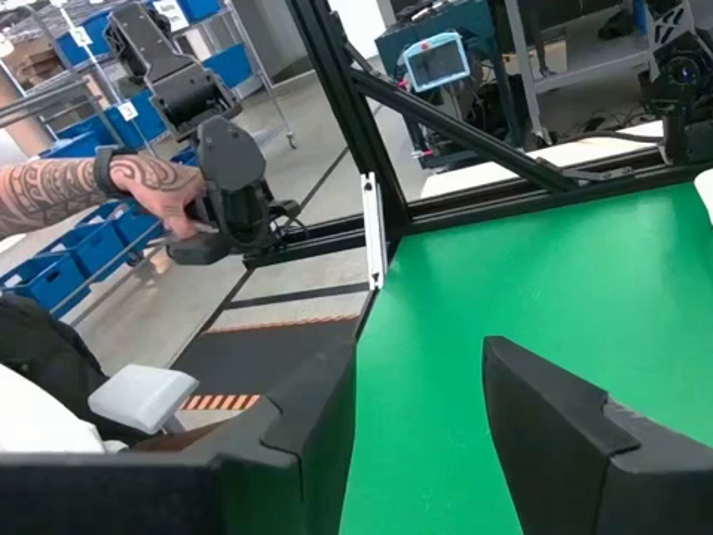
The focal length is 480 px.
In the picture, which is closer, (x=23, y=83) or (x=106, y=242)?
(x=106, y=242)

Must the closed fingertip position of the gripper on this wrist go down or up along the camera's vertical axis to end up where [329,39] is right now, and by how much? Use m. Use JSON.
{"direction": "up", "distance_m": 0.270}

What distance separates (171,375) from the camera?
734 mm

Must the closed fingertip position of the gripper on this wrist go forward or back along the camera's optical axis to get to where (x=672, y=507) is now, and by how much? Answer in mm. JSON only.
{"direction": "back", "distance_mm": 62}

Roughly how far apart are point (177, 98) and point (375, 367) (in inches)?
12.34

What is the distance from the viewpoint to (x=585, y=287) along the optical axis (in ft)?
1.46

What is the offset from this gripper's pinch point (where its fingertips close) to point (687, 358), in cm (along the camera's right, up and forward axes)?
(22.8, -4.8, 23.3)

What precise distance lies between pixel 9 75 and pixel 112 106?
89.6 centimetres

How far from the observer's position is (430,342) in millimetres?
472

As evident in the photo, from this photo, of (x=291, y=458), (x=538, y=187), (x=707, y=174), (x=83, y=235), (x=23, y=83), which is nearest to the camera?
(x=291, y=458)

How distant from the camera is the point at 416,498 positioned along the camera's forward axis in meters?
0.34

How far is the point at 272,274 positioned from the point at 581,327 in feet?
8.29

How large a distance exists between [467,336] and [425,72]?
2374 mm

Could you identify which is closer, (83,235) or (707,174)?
(707,174)

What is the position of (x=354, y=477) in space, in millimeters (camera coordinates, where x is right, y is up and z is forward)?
(-1, -165, 377)

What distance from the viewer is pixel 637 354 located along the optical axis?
36.2cm

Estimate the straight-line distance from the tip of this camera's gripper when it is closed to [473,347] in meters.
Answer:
0.35

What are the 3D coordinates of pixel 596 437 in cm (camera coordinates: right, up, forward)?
(3.2, -2.2, 6.1)

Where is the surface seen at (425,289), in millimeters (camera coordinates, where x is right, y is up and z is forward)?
(79, -25, 548)

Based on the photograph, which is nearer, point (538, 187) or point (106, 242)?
point (538, 187)

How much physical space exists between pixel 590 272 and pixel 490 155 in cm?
20.0

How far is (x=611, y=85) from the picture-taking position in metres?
2.77

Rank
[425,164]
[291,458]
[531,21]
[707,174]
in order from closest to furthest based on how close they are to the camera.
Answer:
[291,458] → [707,174] → [531,21] → [425,164]

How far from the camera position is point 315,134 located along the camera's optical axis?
15.700 ft

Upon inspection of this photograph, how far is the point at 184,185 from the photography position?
0.46 metres

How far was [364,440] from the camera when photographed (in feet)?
1.32

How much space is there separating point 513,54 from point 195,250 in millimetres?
2522
